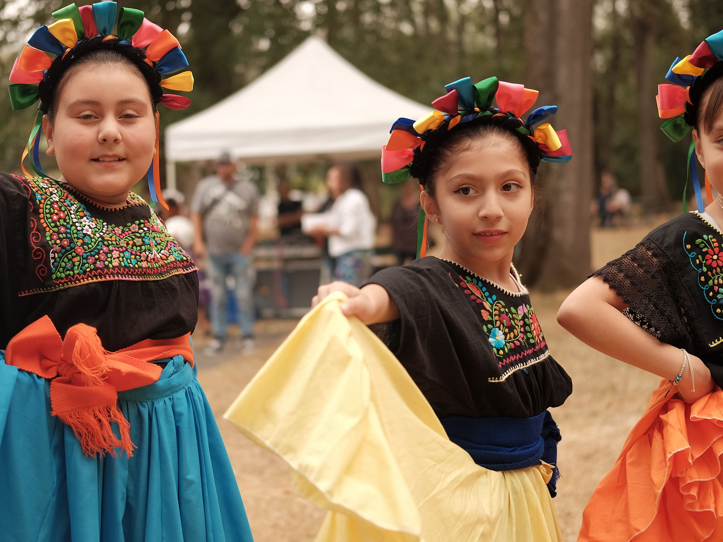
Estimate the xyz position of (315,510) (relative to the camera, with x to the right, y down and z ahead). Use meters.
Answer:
(-0.21, 1.06, 3.72)

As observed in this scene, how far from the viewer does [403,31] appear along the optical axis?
62.7 ft

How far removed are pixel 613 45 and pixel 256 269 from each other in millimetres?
19450

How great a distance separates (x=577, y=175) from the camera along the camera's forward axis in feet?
33.8

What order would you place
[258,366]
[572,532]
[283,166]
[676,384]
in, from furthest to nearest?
[283,166] → [258,366] → [572,532] → [676,384]

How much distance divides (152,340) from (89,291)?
7.2 inches

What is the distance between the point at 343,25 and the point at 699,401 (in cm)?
1597

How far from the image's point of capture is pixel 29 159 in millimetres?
2028

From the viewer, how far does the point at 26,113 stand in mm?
13137

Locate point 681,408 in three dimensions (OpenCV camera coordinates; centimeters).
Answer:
(72, 31, 194)

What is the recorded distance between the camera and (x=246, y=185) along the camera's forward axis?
7.85 meters

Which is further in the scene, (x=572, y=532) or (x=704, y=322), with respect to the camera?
(x=572, y=532)

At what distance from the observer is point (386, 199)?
36.7 m

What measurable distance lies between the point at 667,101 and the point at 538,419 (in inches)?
33.8

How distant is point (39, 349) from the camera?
173cm

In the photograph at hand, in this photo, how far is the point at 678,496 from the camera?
1.90 meters

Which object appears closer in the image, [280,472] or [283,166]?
[280,472]

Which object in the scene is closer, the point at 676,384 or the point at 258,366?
the point at 676,384

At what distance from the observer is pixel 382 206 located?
36.1m

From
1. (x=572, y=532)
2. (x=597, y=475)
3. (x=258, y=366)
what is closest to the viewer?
(x=572, y=532)

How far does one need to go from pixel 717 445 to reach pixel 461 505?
617mm

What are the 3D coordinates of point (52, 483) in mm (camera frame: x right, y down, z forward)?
(-642, 443, 1710)

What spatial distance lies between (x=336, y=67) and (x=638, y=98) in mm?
18701
